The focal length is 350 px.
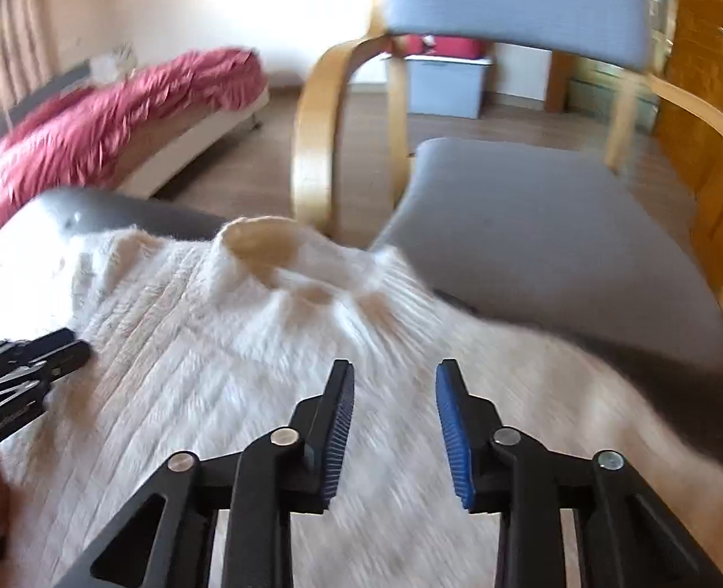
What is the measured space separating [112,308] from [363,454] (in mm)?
219

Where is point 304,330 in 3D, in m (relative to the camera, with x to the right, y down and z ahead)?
(-0.032, 0.020, 0.192)

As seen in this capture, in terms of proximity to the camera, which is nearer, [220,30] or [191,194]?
[191,194]

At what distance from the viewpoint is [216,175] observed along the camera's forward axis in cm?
153.3

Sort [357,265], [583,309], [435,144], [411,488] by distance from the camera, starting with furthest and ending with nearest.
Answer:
[435,144], [583,309], [357,265], [411,488]

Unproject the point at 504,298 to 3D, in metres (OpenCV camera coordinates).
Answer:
(0.135, 0.005, 0.311)

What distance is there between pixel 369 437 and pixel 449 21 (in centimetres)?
57.4

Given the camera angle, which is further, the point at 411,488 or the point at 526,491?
the point at 411,488

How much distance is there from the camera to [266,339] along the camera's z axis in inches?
7.49

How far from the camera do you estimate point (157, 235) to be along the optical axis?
311mm

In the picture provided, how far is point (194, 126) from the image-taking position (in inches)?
52.83

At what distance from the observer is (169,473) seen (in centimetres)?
6.3

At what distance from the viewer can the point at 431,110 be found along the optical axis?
1.755 meters

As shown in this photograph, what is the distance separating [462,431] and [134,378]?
0.652 ft

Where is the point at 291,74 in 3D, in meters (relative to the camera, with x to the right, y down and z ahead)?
(-0.552, -1.621, 2.209)

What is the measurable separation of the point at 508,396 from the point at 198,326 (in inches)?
7.16

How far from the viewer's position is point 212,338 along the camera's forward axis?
19.5cm

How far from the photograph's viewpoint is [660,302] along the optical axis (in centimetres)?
27.4

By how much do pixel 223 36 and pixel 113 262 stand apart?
286.3 centimetres

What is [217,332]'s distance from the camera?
0.647ft

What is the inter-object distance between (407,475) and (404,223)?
0.313 metres

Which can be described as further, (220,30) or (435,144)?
(220,30)

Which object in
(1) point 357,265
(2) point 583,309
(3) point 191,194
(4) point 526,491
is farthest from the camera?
(3) point 191,194
